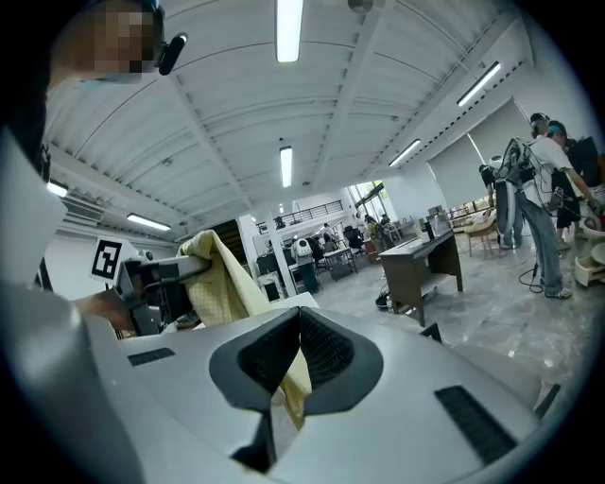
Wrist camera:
| range to point x=259, y=204 | 3.90 m. |
| point x=345, y=211 depth (from camera) | 4.60 m. |
| closer one (point x=402, y=270, point x=331, y=210) | Point x=402, y=270. |
| which farther point x=349, y=157 or point x=248, y=161 | Point x=349, y=157. |
| point x=249, y=166 ↔ point x=349, y=157 distance | 2.35 m. |
| depth reading for point x=249, y=166 | 2.46 m. |
| Euclidean point x=402, y=270–point x=345, y=211 | 3.68 m. |
